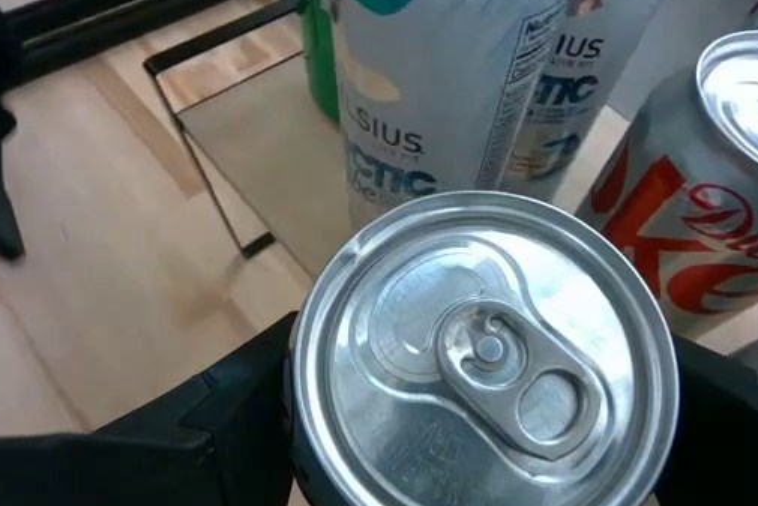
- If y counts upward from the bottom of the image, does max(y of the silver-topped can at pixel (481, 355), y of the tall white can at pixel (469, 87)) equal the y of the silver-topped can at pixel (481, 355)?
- no
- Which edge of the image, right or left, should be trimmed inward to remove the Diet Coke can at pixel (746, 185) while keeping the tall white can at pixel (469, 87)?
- right
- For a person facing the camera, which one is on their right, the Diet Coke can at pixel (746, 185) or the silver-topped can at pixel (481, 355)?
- the silver-topped can
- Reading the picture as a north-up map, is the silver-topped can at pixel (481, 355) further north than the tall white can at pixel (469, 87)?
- no
